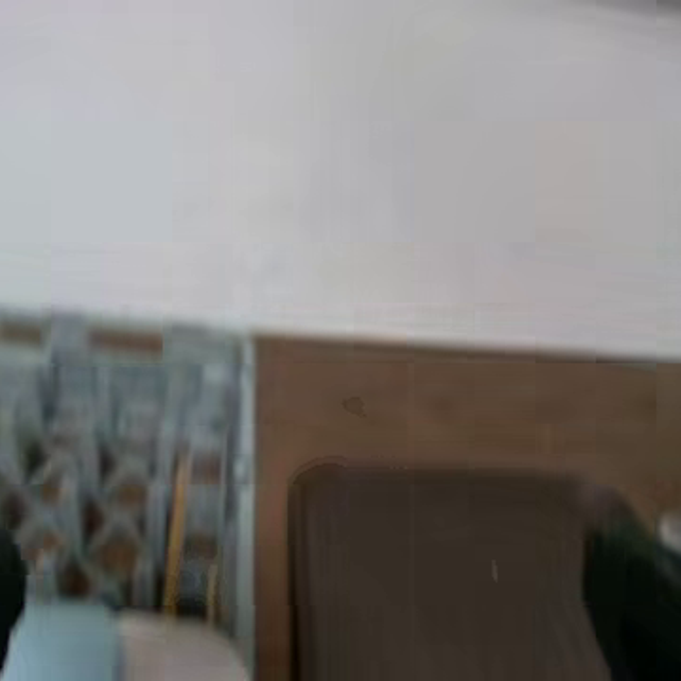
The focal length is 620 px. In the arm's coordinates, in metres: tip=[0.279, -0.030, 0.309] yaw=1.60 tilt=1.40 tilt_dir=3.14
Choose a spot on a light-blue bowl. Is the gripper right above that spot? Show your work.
Light-blue bowl: pixel (67, 642)
Going straight down, the gripper lands: below the picture
Gap right in the picture ≈ -0.069 m
Gap up in the picture ≈ 0.080 m
Picture right, in the arm's axes = (cos(yaw), sin(yaw)) = (cos(1.60), sin(1.60)) = (-0.029, 1.000)
Picture up, in the arm's axes = (-sin(yaw), cos(yaw)) = (-1.000, -0.029)
Move = gap right * picture right + gap up * picture up = -0.069 * (-0.029, 1.000) + 0.080 * (-1.000, -0.029) = (-0.078, -0.071) m
Target = tip + move = (0.279, -0.030) + (-0.078, -0.071) = (0.201, -0.101) m
Length of the move = sqrt((-0.078)^2 + (-0.071)^2) = 0.105 m
Lined up (within 0.02 m)? 0.105 >= 0.02, so no
